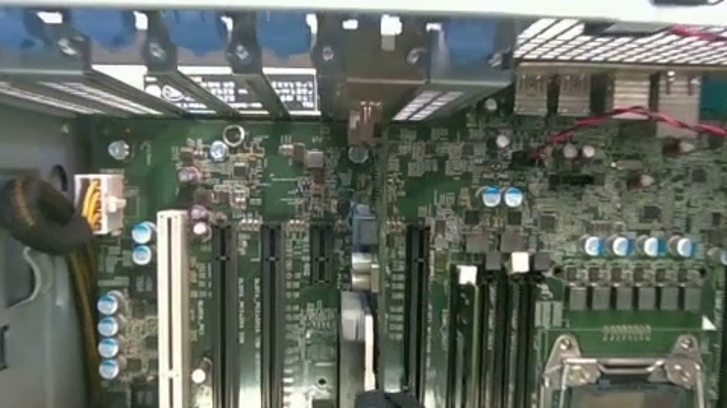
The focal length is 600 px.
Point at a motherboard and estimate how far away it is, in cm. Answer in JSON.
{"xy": [536, 273], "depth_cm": 24.6}
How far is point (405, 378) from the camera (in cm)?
26.0
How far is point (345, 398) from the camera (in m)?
0.259
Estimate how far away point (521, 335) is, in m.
0.261
